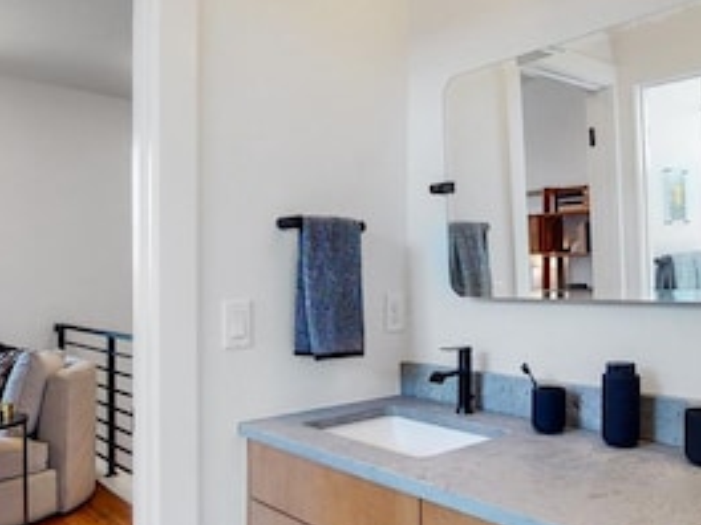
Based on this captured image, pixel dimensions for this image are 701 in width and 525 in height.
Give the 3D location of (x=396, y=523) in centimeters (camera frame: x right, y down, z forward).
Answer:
(10, 50, 120)

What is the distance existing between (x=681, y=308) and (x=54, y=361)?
321 cm

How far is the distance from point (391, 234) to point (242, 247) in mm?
502

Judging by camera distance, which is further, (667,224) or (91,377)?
(91,377)

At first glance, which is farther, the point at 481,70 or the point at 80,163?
the point at 80,163

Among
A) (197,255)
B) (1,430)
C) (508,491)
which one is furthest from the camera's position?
(1,430)

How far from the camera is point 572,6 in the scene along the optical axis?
61.5 inches

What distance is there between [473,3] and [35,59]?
3.42 meters

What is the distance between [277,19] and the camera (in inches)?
69.6

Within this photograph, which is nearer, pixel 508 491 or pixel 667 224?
pixel 508 491

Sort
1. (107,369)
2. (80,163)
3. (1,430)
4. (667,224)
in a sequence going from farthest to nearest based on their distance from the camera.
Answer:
(80,163), (107,369), (1,430), (667,224)

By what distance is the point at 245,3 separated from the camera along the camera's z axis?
1712 mm

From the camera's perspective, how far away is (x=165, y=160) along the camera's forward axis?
5.12 feet

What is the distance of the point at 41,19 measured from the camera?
3689 millimetres

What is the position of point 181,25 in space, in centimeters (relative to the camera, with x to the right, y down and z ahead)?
(-37, -55, 159)

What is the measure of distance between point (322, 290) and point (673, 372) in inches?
35.3

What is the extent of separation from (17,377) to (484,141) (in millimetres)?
2762

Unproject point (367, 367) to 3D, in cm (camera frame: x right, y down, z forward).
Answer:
(7, 31, 192)

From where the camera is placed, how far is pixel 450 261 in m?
1.88

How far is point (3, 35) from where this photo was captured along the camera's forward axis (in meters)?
3.97

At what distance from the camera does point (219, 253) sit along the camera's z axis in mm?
1657

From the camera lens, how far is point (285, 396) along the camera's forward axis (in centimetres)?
175

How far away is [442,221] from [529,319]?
16.7 inches
